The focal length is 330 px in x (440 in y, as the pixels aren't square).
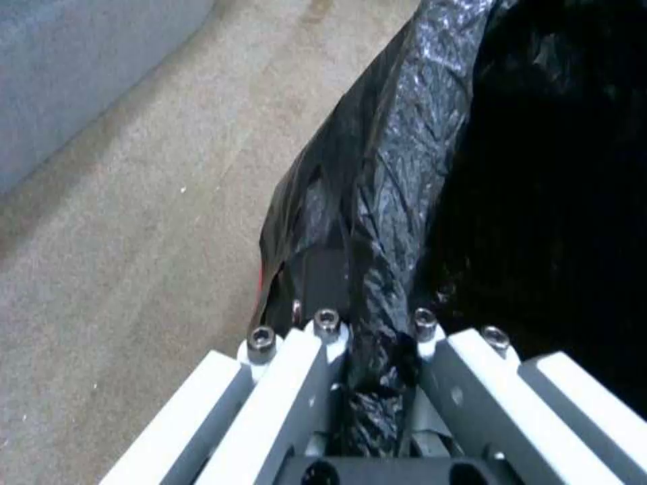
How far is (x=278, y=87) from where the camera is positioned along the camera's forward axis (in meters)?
0.66

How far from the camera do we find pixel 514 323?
0.23 metres

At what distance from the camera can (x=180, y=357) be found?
1.369 ft

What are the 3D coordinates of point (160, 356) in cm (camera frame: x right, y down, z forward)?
(-20.5, 10.7, 40.9)

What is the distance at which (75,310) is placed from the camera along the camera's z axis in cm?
38.9

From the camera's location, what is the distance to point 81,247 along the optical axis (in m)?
0.41

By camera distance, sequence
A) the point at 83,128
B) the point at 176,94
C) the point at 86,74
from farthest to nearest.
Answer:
the point at 176,94
the point at 83,128
the point at 86,74

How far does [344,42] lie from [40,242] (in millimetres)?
672

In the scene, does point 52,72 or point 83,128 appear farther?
point 83,128

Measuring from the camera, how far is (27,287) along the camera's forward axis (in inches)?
14.83

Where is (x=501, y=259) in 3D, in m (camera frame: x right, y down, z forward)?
(0.122, 0.009, 0.227)

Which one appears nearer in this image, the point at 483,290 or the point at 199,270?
the point at 483,290

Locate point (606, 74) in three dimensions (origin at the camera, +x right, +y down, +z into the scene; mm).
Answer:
(142, -63, 166)

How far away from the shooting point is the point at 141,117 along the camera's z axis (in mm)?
509

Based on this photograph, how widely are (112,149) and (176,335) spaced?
0.23 m

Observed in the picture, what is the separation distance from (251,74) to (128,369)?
0.44 metres

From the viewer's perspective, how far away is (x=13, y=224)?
1.284 ft

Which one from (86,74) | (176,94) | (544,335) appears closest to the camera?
(544,335)

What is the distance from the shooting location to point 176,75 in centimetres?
56.3

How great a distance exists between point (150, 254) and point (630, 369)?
488 millimetres

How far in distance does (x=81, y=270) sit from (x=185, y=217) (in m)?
0.14

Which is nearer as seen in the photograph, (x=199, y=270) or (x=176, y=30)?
(x=199, y=270)

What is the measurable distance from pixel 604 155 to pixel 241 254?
42.7 cm
